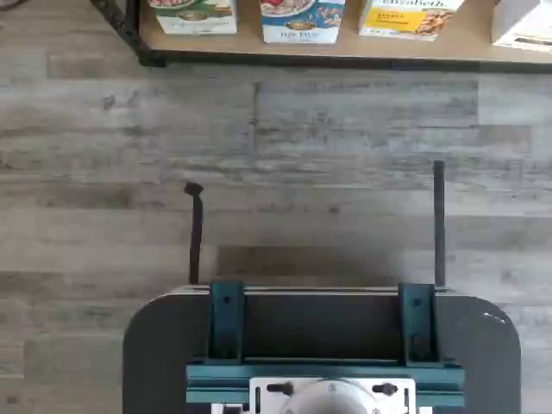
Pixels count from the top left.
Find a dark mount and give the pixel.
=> (x=323, y=346)
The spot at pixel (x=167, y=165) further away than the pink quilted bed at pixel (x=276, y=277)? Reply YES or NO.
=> No pink quilted bed in view, so I can't say.
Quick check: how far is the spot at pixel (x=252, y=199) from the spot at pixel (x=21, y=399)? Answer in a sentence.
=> The actual distance between the spot at pixel (x=252, y=199) and the spot at pixel (x=21, y=399) is close to 0.575 metres.
